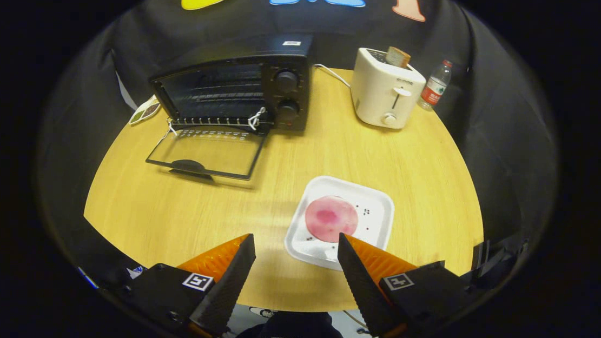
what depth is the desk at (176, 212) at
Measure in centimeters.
~23.7 centimeters
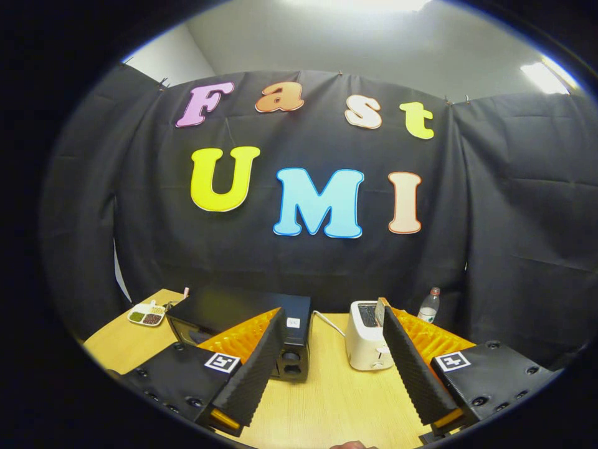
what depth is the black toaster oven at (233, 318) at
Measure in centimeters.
~36.2 centimeters
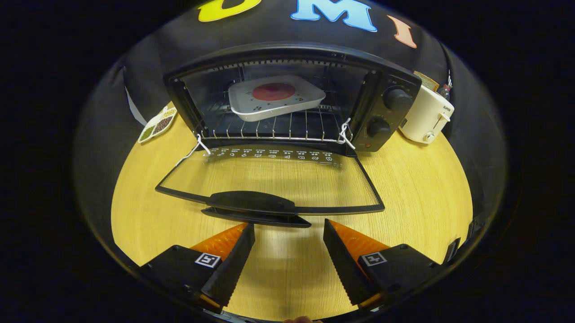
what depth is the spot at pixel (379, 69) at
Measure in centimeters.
~9.6 centimeters
